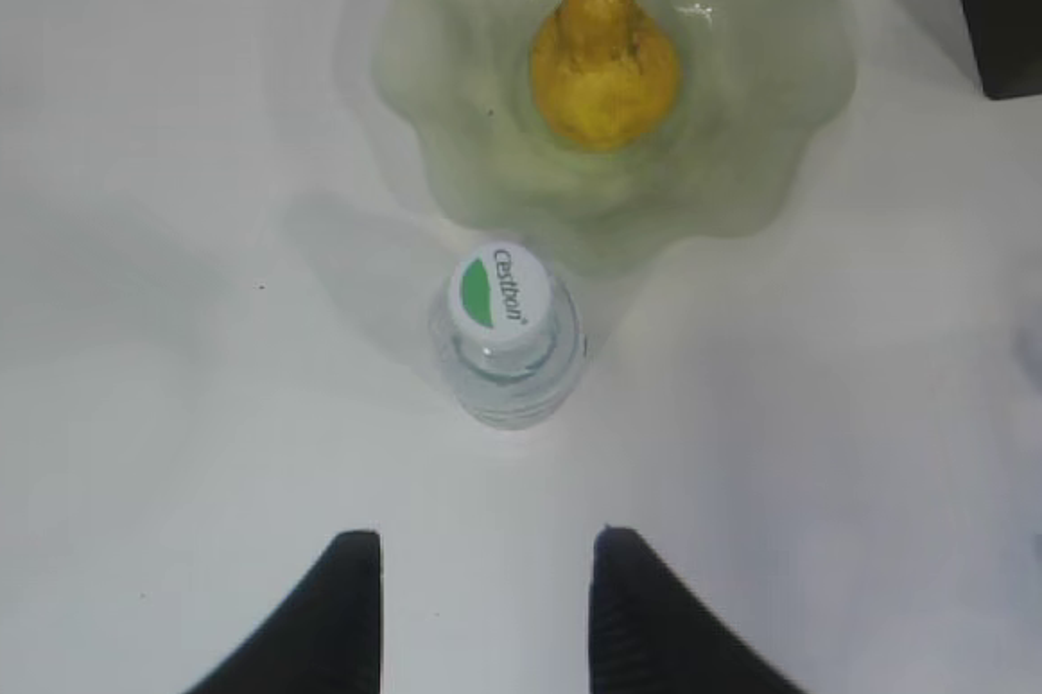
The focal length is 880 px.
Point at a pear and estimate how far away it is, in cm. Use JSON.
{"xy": [605, 78], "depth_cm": 39.5}
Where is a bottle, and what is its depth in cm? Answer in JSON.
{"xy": [504, 329], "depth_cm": 26.1}
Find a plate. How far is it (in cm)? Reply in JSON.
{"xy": [433, 122], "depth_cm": 42.9}
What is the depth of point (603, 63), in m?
0.39
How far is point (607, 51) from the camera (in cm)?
38.9
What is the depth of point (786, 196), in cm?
44.2
